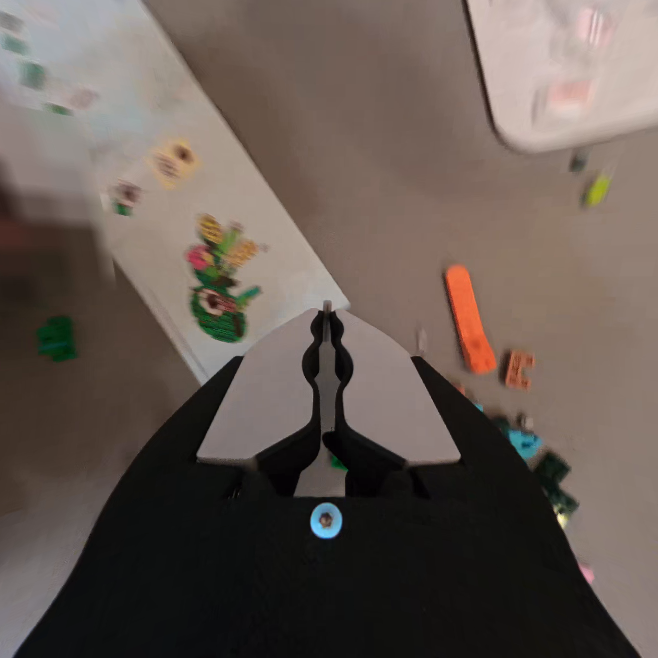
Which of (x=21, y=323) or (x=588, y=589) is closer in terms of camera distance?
(x=588, y=589)

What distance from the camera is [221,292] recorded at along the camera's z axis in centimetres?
20.6

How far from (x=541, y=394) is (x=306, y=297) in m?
0.180

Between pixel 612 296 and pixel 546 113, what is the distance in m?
0.132

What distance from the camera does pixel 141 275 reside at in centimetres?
20.9

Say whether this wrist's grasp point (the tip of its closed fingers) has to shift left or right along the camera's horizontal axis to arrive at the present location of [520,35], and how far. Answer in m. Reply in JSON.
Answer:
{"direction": "right", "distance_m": 0.130}

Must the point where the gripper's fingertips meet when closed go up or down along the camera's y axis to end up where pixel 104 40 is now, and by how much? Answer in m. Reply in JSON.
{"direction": "up", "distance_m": 0.199}

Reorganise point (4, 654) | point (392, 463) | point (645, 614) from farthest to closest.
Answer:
point (4, 654) > point (645, 614) > point (392, 463)

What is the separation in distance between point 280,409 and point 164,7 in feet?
1.014

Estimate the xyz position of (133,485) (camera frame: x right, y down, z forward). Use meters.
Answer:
(-0.042, 0.033, 0.059)

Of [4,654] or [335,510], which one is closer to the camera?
[335,510]

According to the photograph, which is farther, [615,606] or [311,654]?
[615,606]

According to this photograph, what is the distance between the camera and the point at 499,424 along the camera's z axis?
0.190 meters

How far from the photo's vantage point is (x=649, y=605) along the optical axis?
18.9 centimetres

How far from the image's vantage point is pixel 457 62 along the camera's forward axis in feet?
0.635

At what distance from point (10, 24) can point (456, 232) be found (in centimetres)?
36.8

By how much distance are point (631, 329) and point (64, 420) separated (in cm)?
41.9

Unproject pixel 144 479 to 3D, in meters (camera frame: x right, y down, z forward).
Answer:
(-0.040, 0.033, 0.060)

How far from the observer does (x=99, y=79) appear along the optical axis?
0.642 feet

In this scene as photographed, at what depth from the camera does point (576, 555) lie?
192mm

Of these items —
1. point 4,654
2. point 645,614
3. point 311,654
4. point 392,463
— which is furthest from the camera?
point 4,654

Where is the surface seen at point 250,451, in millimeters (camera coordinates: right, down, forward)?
(-19, 29, 66)

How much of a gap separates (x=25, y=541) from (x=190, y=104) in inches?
13.93

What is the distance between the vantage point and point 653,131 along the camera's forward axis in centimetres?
18.8

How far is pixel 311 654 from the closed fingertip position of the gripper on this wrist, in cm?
11.9

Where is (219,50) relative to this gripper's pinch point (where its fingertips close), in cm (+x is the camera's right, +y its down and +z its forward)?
(-8.0, -19.6, 5.8)

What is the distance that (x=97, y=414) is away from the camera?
212 mm
